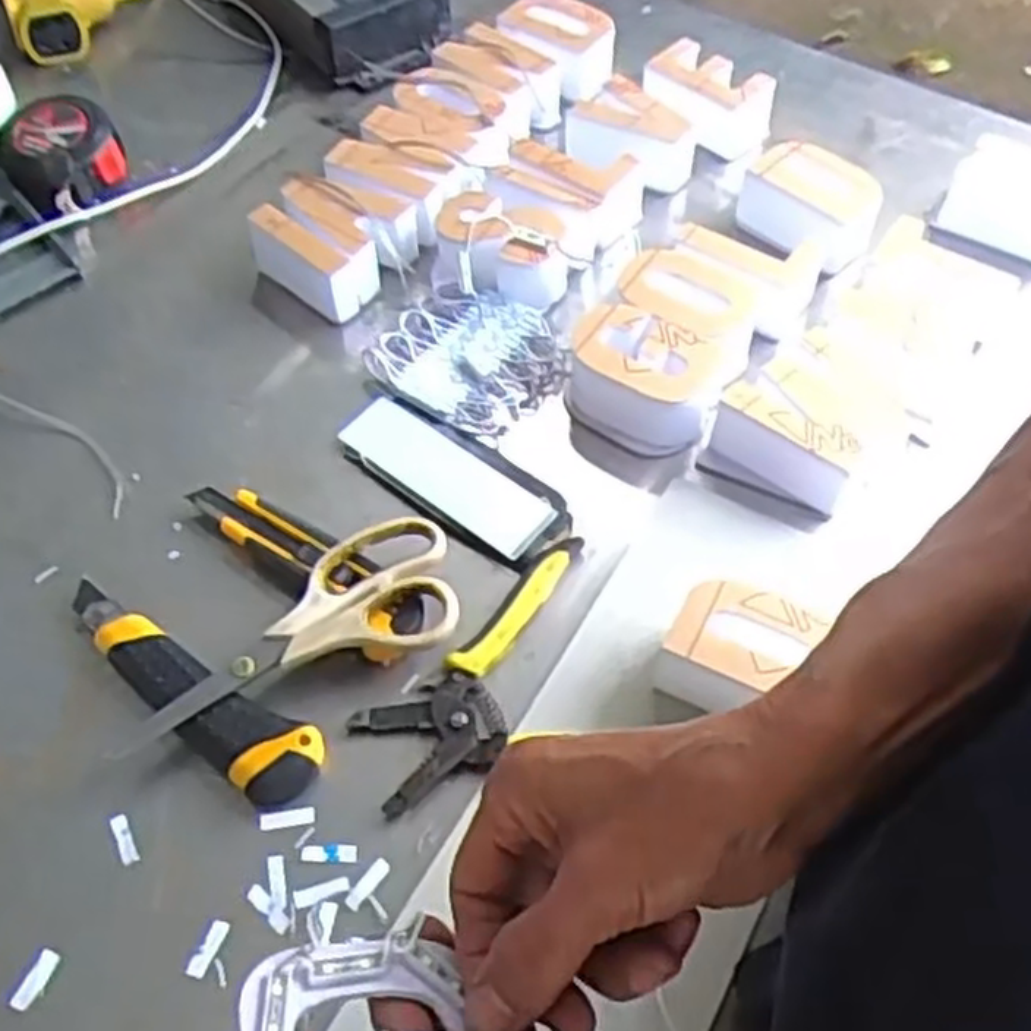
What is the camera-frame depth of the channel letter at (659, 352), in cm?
65.4
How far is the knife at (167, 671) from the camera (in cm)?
53.8
